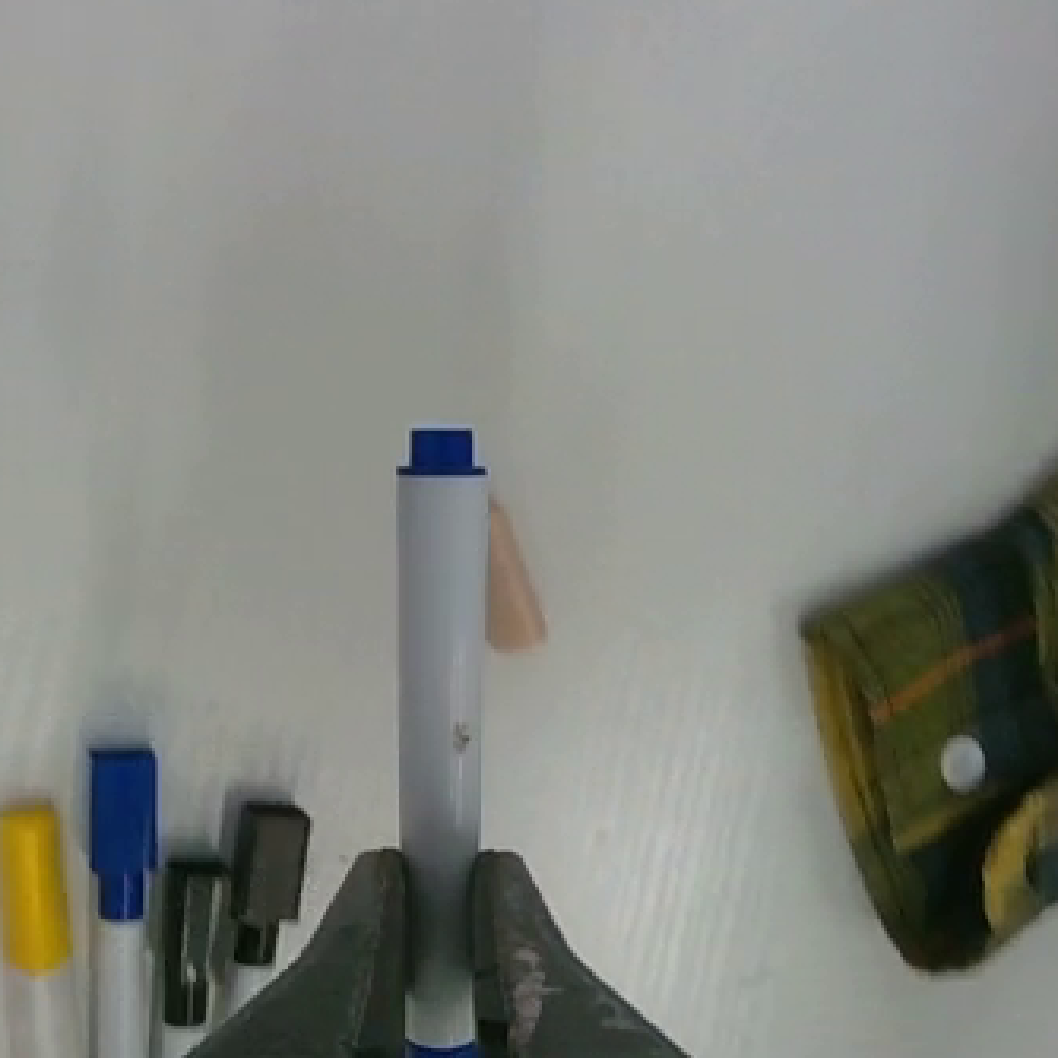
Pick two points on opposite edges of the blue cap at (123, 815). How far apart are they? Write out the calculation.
Physical span ≈ 3.4 cm
Opposite edges: (123, 749), (123, 920)
Apparent span = 920 - 749 = 171 px
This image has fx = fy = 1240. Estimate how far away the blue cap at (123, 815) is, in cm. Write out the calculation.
Distance = focal length × physical span / apparent span = 1240 × 3.4 / 171 = 24.7 cm
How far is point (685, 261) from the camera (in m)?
0.272
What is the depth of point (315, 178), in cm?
24.0
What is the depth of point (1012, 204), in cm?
30.1
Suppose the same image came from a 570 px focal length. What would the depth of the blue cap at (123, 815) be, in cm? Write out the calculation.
Distance = focal length × physical span / apparent span = 570 × 3.4 / 171 = 11.3 cm
